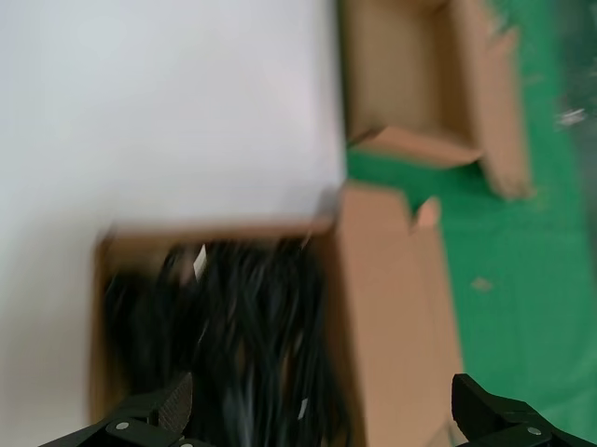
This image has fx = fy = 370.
### Of the spot at pixel column 221, row 267 and the spot at pixel column 306, row 161, is the latter farther from the camera?
yep

### Please tell me whether the spot at pixel column 76, row 144 or the spot at pixel column 381, row 311 is farther from the camera.
spot at pixel column 381, row 311

### How much further from the camera does the spot at pixel column 464, row 205 appear to be than the spot at pixel column 326, row 62? I need it in cm. Digits only.
10.6

### how far away is the spot at pixel column 27, row 237 from the camera in this shot
I need it in cm. Digits only.
24.6

### Work out how far the spot at pixel column 464, row 205 is from the spot at pixel column 27, row 237. I need it in cm. Digits only.
51.4

